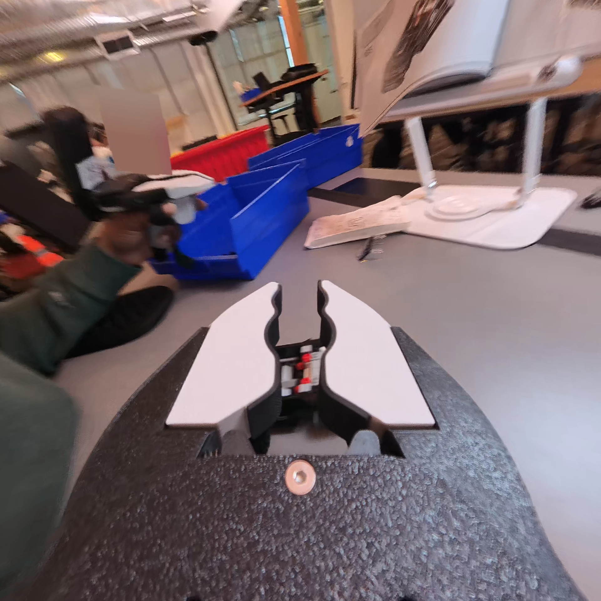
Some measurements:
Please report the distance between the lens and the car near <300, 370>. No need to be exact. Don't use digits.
Nine inches.
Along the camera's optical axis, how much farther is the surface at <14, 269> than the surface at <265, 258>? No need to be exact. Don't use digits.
One hundred twenty-three inches.
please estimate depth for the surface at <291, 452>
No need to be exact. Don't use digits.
Seven inches.
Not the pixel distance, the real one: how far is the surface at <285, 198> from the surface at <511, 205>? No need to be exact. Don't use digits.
Thirteen inches.
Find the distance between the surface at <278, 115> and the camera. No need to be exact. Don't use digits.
One hundred fifty inches.
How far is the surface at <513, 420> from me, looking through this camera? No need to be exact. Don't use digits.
Seven inches.
